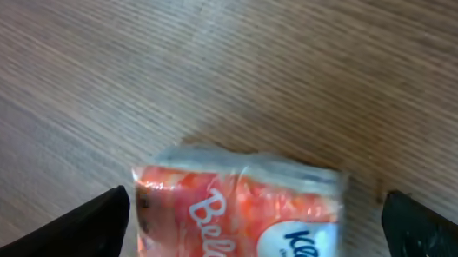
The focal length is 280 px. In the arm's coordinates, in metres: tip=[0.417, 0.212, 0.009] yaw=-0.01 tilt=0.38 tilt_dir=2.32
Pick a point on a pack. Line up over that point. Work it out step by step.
Pack: pixel (242, 206)
Where the gripper would land: (254, 203)
Offset right in the picture ≈ -0.001 m
Offset up in the picture ≈ 0.004 m
Picture right, in the arm's axes = (cos(yaw), sin(yaw)) = (cos(-0.01), sin(-0.01)) = (1.000, -0.010)
Picture up, in the arm's axes = (-sin(yaw), cos(yaw)) = (0.010, 1.000)
Move = offset right × picture right + offset up × picture up = -0.001 × (1.000, -0.010) + 0.004 × (0.010, 1.000) = (-0.001, 0.004) m
New position = tip + move = (0.417, 0.212) + (-0.001, 0.004) = (0.416, 0.216) m
Distance to move = √((-0.001)² + 0.004²) = 0.004 m
Lined up already (within 0.02 m)? 0.004 < 0.02, so yes
